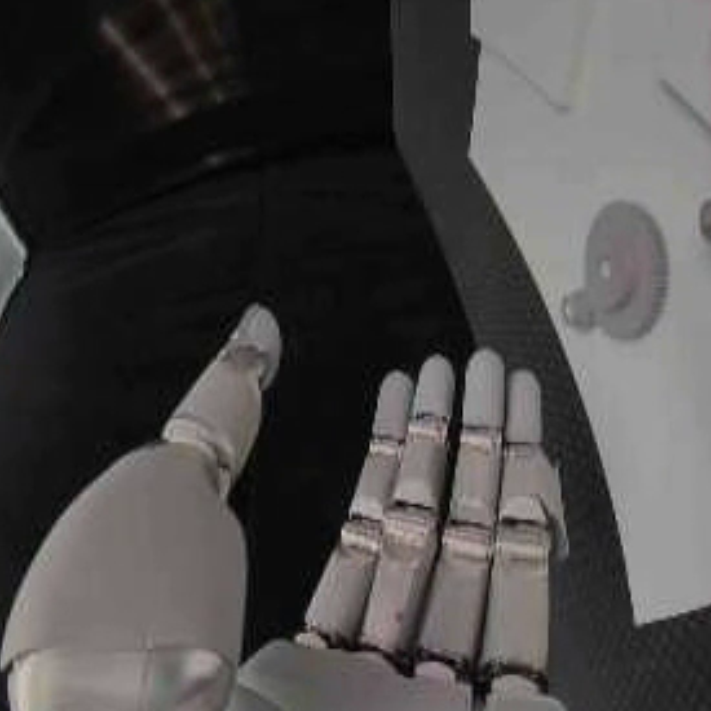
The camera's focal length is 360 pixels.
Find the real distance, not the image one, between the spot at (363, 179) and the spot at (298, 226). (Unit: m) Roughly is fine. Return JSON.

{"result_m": 0.4}

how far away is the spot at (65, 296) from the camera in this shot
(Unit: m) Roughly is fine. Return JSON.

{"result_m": 1.3}

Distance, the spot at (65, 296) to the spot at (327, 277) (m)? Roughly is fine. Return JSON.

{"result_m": 1.2}

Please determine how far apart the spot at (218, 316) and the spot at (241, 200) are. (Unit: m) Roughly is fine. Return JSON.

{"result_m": 0.5}

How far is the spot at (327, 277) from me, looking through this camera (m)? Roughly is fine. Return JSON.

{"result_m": 1.2}

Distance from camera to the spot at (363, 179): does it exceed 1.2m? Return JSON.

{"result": true}

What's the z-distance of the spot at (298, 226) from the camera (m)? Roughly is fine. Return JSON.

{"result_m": 1.4}

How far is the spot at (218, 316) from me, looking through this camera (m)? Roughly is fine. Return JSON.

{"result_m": 1.1}

